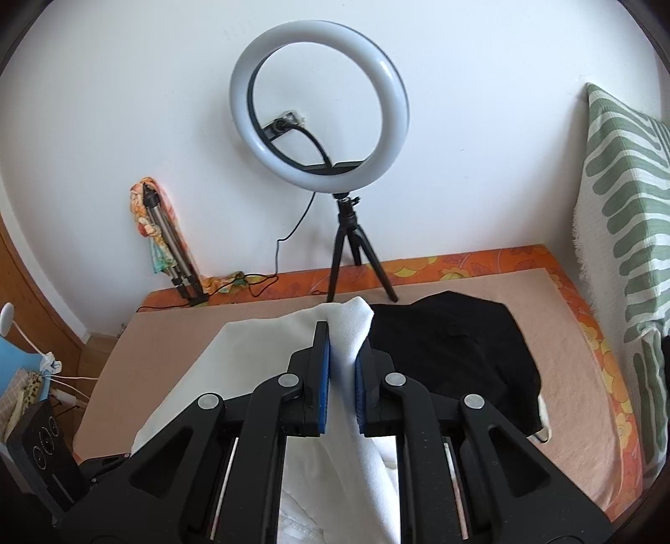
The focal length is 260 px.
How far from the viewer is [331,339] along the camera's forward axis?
0.356ft

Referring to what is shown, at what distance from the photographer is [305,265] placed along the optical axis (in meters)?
0.607

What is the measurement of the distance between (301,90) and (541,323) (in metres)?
0.578

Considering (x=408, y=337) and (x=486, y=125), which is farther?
(x=486, y=125)

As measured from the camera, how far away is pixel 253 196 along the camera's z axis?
1.651ft

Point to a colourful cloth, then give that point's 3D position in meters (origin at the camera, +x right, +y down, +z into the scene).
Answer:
[158, 240], at (-0.413, -0.056, 0.499)

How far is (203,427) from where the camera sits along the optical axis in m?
0.054

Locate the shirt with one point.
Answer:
(251,368)

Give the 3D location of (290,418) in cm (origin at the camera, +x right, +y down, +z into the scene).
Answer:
(-1.3, 4.5, 6.5)

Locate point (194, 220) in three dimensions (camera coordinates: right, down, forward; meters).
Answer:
(-0.336, -0.104, 0.546)

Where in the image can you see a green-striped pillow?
(624, 201)

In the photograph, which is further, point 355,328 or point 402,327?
point 402,327

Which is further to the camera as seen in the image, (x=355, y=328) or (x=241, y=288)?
(x=241, y=288)

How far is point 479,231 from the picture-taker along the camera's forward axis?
0.508 metres

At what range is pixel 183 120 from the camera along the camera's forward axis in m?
0.398

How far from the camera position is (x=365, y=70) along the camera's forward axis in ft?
0.728

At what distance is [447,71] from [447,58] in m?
0.027

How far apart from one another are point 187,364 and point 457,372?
49.1 cm

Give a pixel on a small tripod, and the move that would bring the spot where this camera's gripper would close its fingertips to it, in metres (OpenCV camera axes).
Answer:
(347, 217), offset (0.019, -0.113, 0.288)

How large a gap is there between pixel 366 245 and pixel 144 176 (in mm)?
547

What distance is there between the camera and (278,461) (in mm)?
47
